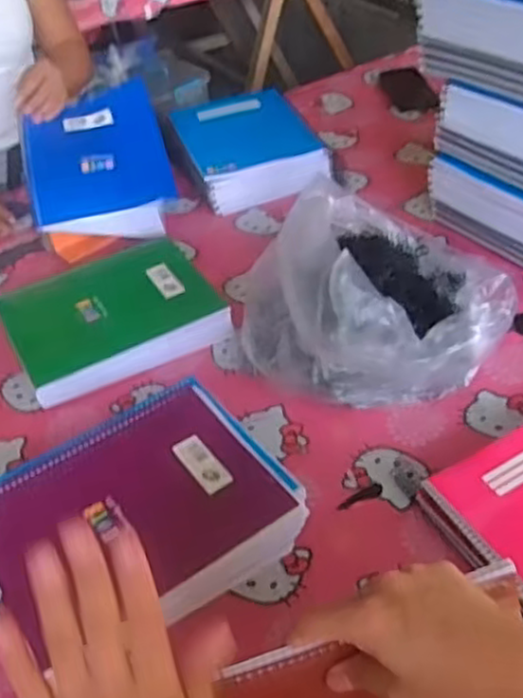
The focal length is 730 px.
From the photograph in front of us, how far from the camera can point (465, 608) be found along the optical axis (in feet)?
1.247

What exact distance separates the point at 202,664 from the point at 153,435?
0.379 metres

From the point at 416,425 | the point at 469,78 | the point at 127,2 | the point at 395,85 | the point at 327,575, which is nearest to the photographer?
the point at 327,575

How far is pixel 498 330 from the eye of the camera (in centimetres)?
80.1

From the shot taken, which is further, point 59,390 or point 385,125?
point 385,125

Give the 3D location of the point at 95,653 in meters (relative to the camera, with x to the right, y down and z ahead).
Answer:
(-0.085, 0.156, 0.371)

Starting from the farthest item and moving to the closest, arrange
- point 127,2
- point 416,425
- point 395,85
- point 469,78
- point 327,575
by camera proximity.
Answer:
point 127,2, point 395,85, point 469,78, point 416,425, point 327,575

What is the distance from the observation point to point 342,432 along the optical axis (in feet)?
2.698

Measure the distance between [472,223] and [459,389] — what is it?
321mm

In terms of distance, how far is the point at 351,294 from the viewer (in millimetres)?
761

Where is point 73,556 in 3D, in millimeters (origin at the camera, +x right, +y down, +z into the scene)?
(-94, 105, 369)

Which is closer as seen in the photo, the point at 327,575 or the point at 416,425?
the point at 327,575

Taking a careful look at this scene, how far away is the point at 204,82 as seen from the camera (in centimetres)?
256.3

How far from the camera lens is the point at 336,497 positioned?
0.754 meters

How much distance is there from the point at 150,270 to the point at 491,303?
45.3 centimetres

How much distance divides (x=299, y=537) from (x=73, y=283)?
486 millimetres

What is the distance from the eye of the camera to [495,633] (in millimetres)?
367

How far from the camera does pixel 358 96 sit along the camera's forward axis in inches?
57.78

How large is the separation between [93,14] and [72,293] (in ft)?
5.066

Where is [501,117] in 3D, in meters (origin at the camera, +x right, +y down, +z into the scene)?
(0.294, -0.282, 0.894)

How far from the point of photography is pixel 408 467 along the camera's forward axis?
76.5cm

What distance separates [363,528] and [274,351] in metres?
0.242

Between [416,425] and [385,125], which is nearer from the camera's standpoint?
[416,425]
